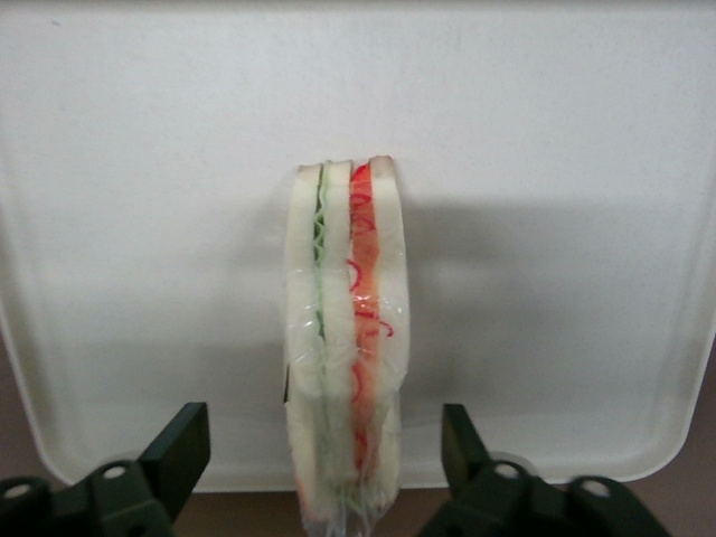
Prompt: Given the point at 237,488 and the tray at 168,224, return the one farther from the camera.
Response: the point at 237,488

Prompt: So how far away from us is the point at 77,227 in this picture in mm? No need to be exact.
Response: 218 millimetres

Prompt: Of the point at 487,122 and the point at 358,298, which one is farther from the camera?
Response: the point at 487,122

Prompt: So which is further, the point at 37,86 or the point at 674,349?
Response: the point at 674,349

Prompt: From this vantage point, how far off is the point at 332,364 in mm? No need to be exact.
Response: 155 millimetres

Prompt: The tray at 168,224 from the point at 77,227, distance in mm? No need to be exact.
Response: 46 millimetres

